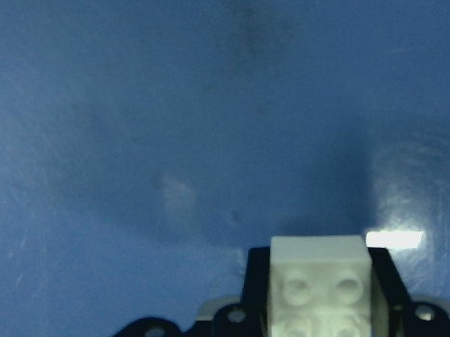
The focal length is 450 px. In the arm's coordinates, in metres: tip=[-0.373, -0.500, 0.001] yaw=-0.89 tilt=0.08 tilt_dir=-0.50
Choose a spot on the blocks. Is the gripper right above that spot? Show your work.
Blocks: at (319, 284)
Spot straight below the gripper: (322, 271)
Gap right in the image ≈ -0.002 m
Gap up in the image ≈ 0.002 m
Image right, in the arm's axes = (cos(yaw), sin(yaw)) = (cos(-0.89), sin(-0.89)) = (0.629, -0.777)
Image up, in the arm's axes = (-sin(yaw), cos(yaw)) = (0.777, 0.629)
Move = gap right × image right + gap up × image up = -0.002 × (0.629, -0.777) + 0.002 × (0.777, 0.629) = (0.000, 0.003) m
New position = tip + move = (-0.373, -0.500) + (0.000, 0.003) = (-0.373, -0.497) m
Length of the move = √(0.000² + 0.003²) = 0.003 m
Lined up (within 0.02 m)? 0.003 < 0.02, so yes
